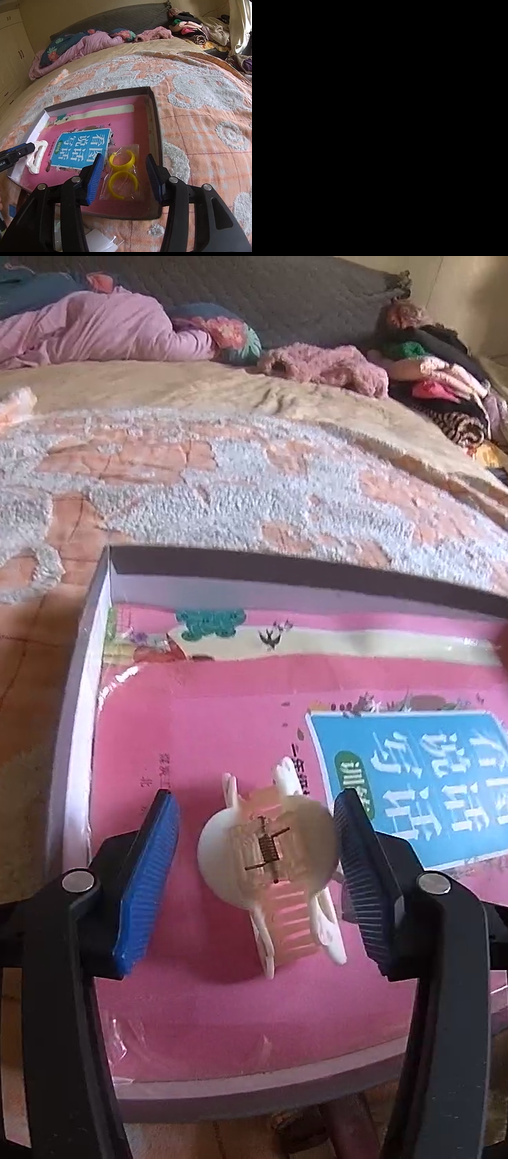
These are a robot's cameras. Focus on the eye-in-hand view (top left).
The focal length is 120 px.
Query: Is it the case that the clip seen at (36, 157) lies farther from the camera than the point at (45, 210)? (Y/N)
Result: Y
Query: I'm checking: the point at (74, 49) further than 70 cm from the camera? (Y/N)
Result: Y
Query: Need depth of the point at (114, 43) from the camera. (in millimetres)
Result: 1110 mm
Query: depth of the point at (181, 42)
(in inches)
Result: 29.0 in
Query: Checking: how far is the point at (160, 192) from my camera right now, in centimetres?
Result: 6.7 cm
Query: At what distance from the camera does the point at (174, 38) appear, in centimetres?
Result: 91.2 cm
